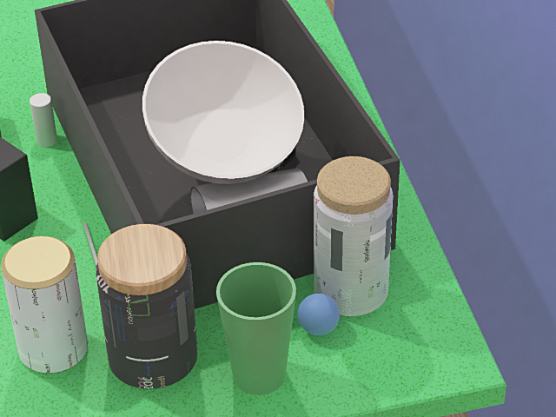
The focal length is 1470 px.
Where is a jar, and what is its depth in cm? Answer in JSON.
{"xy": [353, 234], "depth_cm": 134.5}
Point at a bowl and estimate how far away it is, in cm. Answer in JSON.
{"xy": [222, 111], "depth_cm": 153.0}
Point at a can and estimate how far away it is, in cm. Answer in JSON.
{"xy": [45, 304], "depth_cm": 131.3}
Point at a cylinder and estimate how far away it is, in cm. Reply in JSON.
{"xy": [43, 120], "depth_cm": 159.5}
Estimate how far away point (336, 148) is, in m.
1.57
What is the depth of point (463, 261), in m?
2.35
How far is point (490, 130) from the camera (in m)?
2.10
